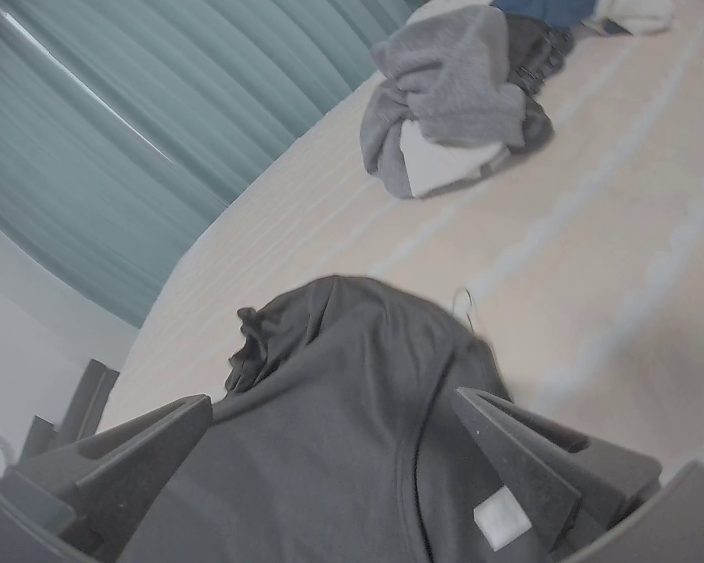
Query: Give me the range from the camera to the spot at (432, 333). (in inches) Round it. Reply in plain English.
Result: The camera is separated from the spot at (432, 333) by 6 inches.
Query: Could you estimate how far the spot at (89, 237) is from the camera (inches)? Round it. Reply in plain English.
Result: The spot at (89, 237) is at a depth of 53 inches.
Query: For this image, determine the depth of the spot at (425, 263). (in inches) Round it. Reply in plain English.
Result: Measured from the camera, the spot at (425, 263) is 8 inches away.
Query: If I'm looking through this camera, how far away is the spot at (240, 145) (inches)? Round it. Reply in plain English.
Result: The camera is separated from the spot at (240, 145) by 49 inches.
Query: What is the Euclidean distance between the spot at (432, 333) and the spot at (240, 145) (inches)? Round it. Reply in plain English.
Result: A string stretched from the spot at (432, 333) to the spot at (240, 145) would measure 59 inches.
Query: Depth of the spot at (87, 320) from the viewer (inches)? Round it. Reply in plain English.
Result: The depth of the spot at (87, 320) is 62 inches.
